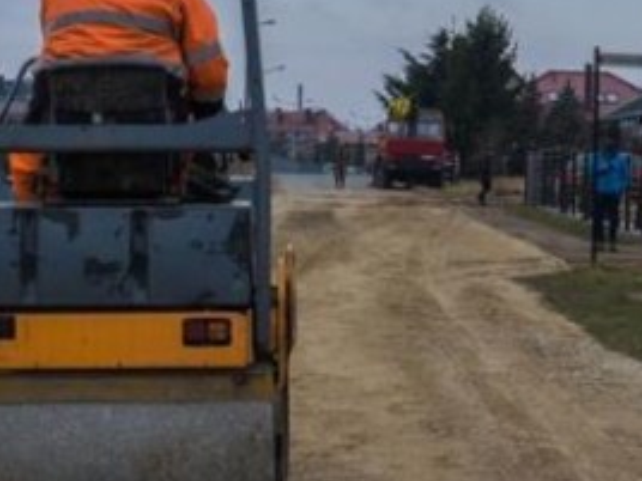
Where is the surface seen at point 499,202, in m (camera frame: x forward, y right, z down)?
(55.13, 4.80, -1.03)

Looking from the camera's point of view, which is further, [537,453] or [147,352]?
[537,453]

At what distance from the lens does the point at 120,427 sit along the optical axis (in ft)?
26.3

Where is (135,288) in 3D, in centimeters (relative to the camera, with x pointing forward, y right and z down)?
(796, -71, 18)

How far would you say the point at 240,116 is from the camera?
8.25 metres

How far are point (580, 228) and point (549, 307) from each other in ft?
55.8

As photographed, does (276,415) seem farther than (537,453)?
No

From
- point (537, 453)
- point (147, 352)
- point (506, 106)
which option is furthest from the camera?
point (506, 106)

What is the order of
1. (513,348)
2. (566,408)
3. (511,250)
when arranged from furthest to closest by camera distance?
(511,250) → (513,348) → (566,408)

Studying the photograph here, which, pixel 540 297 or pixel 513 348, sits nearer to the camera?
pixel 513 348

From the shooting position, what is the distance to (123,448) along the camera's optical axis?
26.3 ft

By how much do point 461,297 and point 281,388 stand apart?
14973 mm

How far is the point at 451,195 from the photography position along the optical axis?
6150 cm

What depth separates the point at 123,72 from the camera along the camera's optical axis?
27.0 ft

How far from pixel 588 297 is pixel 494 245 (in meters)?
10.8

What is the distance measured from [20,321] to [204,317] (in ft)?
2.32

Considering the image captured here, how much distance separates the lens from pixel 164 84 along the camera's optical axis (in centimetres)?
827

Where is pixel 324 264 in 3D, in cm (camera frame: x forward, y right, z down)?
(2931, 5, 34)

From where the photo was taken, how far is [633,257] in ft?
101

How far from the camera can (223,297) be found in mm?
7967

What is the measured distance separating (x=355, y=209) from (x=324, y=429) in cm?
3505

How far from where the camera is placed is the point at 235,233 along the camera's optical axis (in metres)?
7.98

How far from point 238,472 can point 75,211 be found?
1197 millimetres
